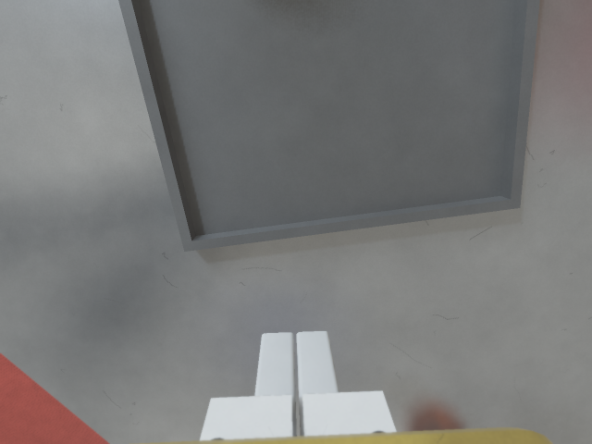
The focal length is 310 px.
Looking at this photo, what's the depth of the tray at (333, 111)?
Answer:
6.9 inches or so.
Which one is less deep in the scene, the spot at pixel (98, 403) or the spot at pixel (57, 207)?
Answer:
The spot at pixel (57, 207).
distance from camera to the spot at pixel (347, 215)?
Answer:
The depth is 7.6 inches.
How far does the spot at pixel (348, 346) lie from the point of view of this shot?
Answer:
Maybe 8.9 inches.
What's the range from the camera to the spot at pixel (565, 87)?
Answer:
Around 6.9 inches.
